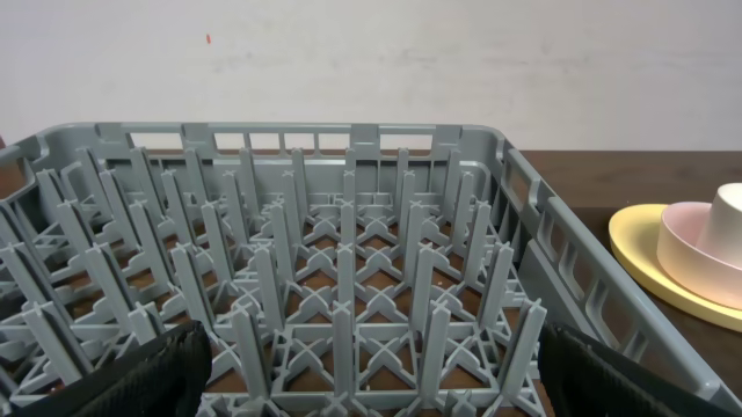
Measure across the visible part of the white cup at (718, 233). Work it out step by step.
Real span ≈ 6.1 cm
Edges: (718, 188), (718, 260)
Apparent span = 260 - 188 = 72 px
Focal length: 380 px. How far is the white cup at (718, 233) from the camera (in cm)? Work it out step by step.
Depth = focal length × real span / apparent span = 380 × 6.1 / 72 = 32.2 cm
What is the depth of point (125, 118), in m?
0.584
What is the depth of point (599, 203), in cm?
47.9
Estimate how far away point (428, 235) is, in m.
0.396
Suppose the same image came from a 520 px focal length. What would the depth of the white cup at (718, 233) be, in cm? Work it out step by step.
Depth = focal length × real span / apparent span = 520 × 6.1 / 72 = 44.1 cm
